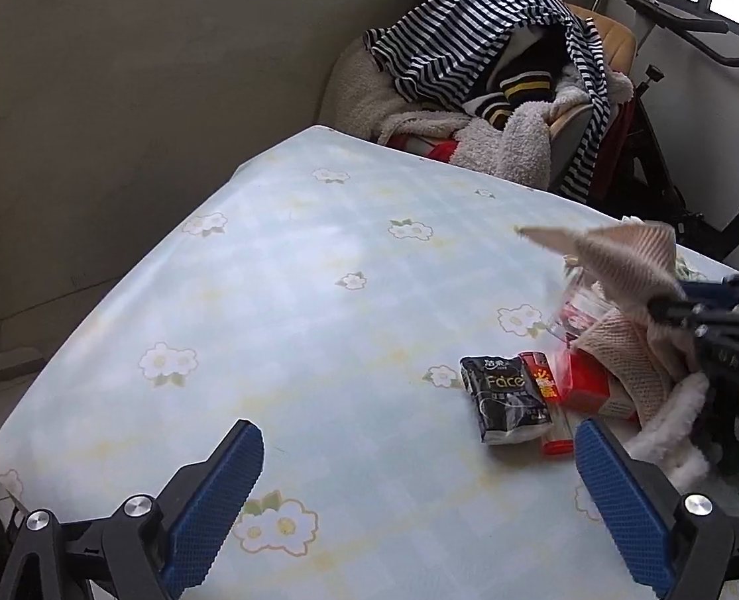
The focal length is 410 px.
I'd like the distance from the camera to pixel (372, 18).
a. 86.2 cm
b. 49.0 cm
a

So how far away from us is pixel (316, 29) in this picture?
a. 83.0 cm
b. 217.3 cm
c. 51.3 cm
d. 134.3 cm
a

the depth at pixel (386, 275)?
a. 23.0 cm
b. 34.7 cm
b

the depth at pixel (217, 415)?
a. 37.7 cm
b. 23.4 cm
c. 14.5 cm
b

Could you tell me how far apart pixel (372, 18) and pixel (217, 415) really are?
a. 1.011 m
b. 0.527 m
a

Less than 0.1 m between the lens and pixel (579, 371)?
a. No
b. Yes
a

